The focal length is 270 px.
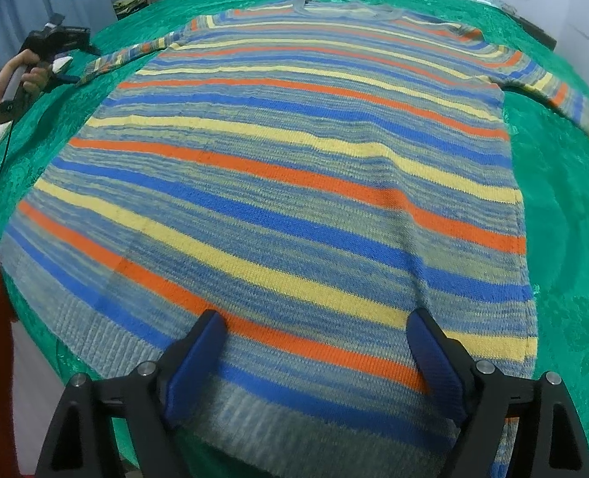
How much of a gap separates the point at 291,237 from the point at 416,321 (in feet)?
0.206

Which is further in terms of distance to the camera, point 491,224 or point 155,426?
point 491,224

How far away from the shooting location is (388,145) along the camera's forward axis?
135 millimetres

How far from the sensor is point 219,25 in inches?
10.68

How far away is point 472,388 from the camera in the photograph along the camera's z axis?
0.186ft

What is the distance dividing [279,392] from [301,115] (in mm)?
150

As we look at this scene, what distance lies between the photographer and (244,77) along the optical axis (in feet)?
0.602

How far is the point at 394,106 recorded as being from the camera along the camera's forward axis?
154mm

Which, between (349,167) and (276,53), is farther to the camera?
(276,53)

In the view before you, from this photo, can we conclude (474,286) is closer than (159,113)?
Yes

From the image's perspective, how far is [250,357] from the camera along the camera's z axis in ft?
0.323

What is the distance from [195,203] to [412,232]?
107mm

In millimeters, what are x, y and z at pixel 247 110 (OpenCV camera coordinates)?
(-32, -85, 162)

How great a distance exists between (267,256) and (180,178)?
0.073 metres

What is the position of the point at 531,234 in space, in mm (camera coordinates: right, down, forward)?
(127, -2, 102)

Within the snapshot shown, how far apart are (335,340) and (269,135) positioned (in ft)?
0.379

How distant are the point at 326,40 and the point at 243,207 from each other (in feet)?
0.690

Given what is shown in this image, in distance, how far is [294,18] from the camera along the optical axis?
26.1 centimetres

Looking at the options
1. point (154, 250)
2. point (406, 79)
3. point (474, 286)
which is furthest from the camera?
point (406, 79)

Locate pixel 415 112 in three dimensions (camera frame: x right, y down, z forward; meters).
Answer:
(0.080, -0.085, 0.151)

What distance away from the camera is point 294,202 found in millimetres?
125

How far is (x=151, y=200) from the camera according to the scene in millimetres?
135

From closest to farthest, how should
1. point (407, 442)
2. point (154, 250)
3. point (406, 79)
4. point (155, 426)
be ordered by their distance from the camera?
point (155, 426) < point (407, 442) < point (154, 250) < point (406, 79)
